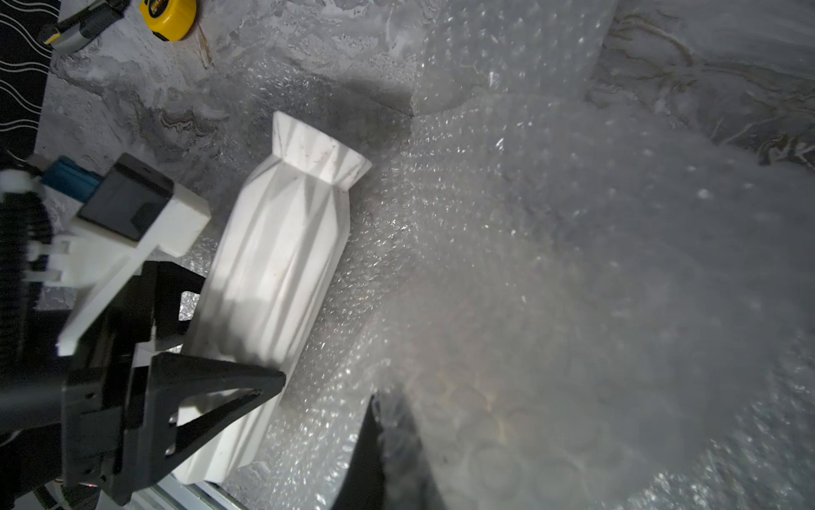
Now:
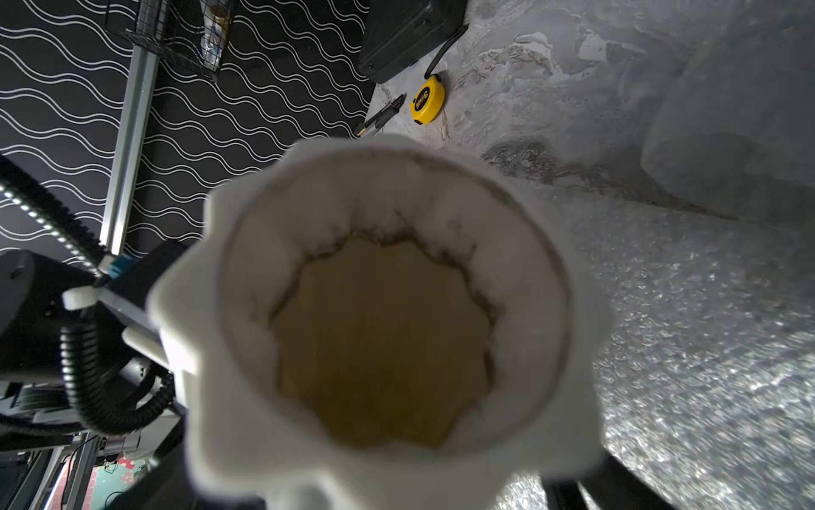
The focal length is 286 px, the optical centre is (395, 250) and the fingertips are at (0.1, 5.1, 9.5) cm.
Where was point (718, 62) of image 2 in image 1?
[456, 7]
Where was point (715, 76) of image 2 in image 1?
[457, 18]
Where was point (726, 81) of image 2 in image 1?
[465, 22]
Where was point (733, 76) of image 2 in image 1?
[469, 19]
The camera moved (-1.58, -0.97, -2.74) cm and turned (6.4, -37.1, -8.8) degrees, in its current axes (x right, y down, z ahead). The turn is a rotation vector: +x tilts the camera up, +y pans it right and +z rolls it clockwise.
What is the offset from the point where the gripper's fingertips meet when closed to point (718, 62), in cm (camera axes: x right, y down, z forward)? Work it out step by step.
Same point in image 1: (456, 7)
Lens distortion: small
Without the rotation = (456, 7) rotated by (-6.4, 37.1, 8.8) degrees = (761, -16)
Disparity in y = -16 - 62 = -78 px
Pixels from centre = -16 - 250 = -266 px
Depth = (focal length · move down - pixels from centre · move ahead) / disparity = (286 · (-0.97) - (-266) · (-2.74)) / (-78) = (-277.42 - 728.84) / (-78) = -1006.26 / (-78) = 12.9 cm
Right of the camera ≈ 14.6 cm
Down from the camera ≈ -7.9 cm
Offset = (right, down, depth) - fingertips = (14.6, -7.9, 12.9) - (0.1, 5.1, 9.5) = (14.5, -13.0, 3.4) cm
Between the fingers? no
